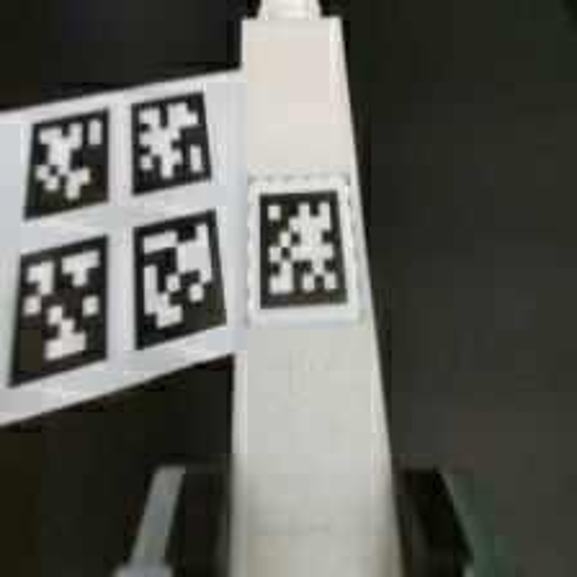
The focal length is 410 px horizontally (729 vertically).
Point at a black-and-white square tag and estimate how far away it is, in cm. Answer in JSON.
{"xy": [179, 274], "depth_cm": 23.0}
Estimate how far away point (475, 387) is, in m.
0.213
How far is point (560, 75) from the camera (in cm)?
30.2
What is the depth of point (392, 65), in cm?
30.0
